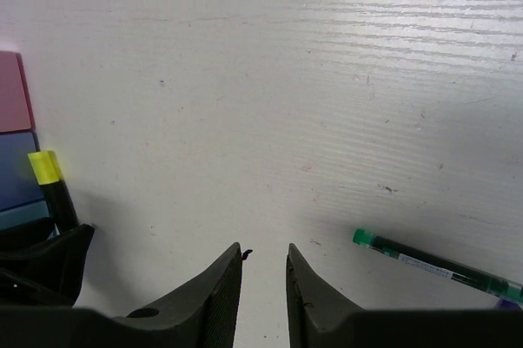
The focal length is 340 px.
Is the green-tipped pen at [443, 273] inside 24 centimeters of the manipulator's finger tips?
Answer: yes
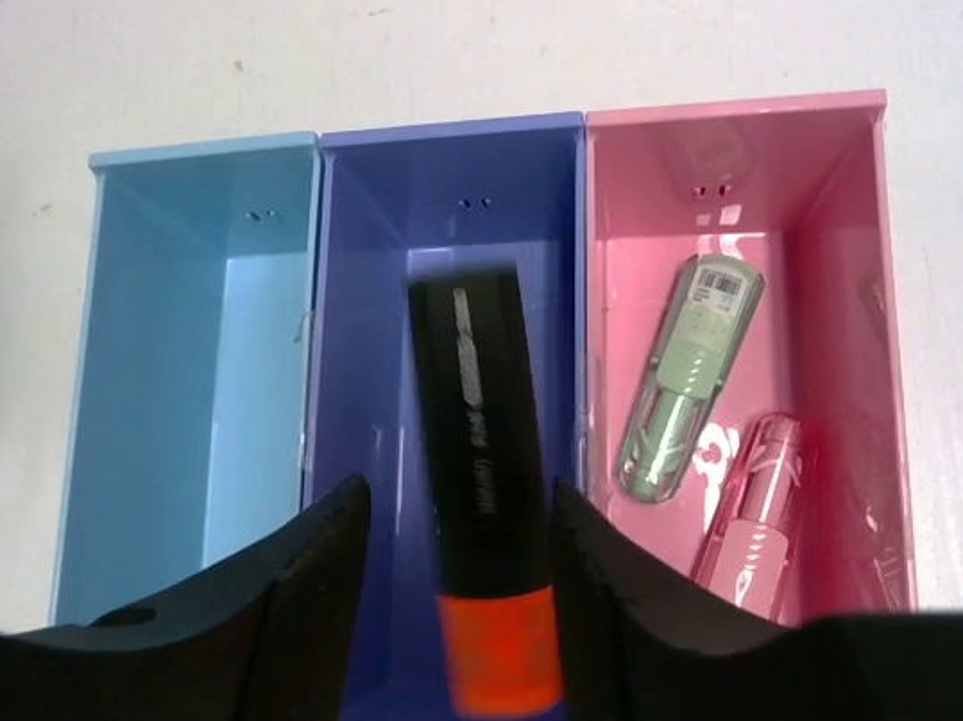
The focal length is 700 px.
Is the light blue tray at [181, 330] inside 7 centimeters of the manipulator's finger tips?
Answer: no
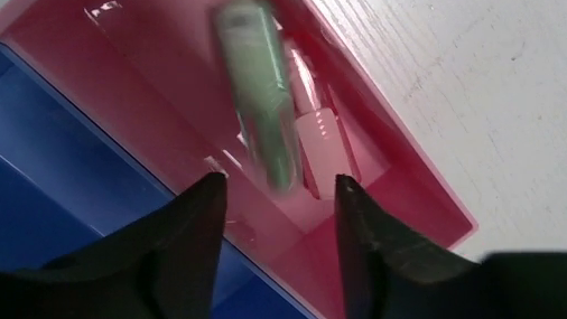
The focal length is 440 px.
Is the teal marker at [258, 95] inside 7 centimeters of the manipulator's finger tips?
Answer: yes
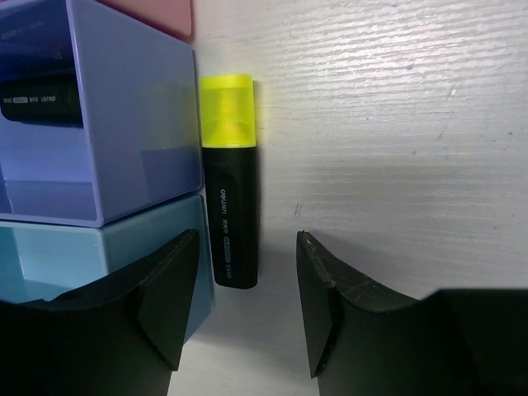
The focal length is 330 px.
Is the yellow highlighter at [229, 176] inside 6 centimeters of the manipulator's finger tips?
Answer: yes
